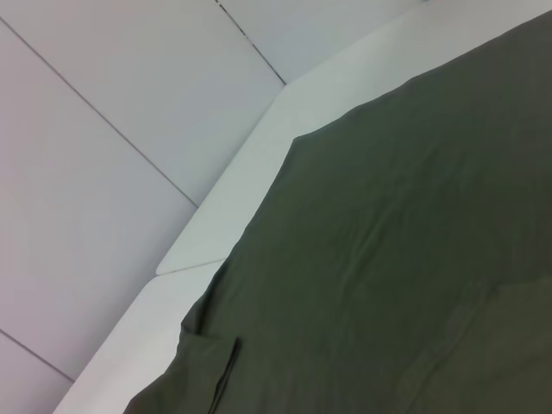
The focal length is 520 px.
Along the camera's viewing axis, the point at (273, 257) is 65 cm out.
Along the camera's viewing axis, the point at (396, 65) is 86 cm out.
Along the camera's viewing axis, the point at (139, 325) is 81 cm out.
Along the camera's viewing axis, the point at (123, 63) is 101 cm out.
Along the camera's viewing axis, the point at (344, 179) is 67 cm out.
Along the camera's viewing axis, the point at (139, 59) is 104 cm out.
